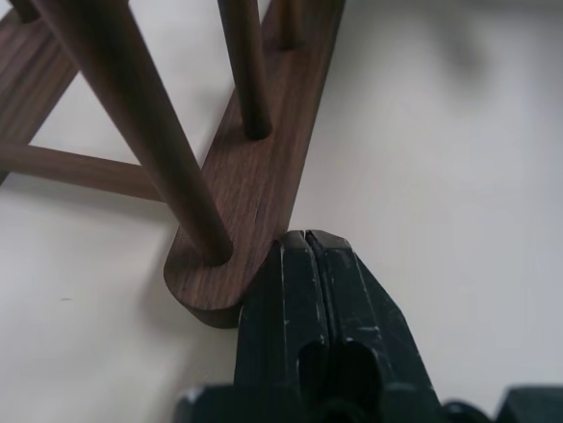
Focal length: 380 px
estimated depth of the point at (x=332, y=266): 0.078 meters
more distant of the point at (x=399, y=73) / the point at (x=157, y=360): the point at (x=399, y=73)
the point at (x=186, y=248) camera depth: 0.089 meters
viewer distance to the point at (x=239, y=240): 0.091 meters
